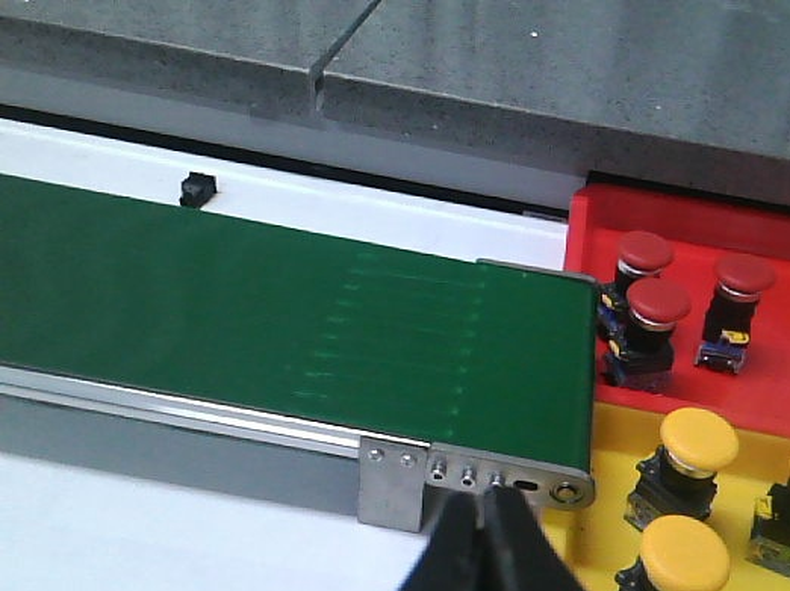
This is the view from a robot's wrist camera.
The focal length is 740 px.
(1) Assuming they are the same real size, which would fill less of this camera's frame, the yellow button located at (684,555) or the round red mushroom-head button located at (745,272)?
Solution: The round red mushroom-head button
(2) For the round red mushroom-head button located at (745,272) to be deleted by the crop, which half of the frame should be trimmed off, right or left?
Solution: Right
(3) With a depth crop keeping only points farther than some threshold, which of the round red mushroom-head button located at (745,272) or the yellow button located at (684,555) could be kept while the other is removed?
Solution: The round red mushroom-head button
